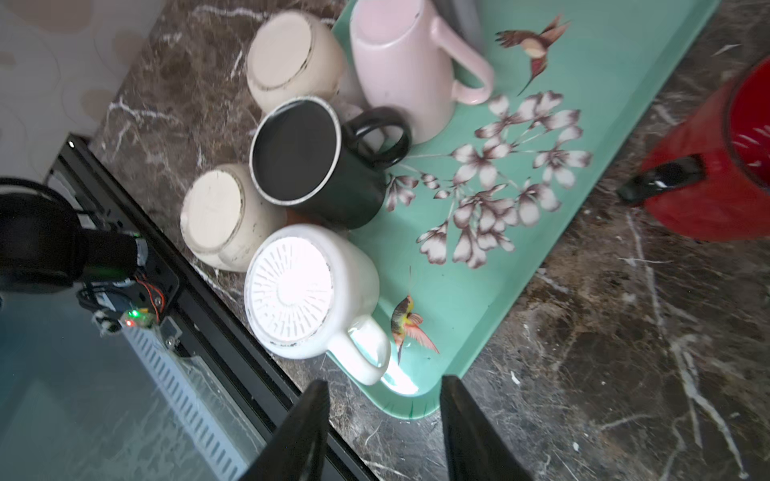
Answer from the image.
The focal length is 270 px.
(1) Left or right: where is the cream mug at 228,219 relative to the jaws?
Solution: Left
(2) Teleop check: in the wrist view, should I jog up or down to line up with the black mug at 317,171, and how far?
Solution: Up 4 cm
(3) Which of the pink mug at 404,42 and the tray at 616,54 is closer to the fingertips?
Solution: The pink mug
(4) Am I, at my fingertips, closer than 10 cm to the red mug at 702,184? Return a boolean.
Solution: False
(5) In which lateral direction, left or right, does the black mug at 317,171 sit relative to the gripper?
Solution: Left
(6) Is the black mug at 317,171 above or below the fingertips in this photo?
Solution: Above
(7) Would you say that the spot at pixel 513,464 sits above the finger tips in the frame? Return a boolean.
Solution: False
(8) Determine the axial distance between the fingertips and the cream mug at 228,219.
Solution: ~13 cm
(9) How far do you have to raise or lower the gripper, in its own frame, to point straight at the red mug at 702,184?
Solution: Up 5 cm
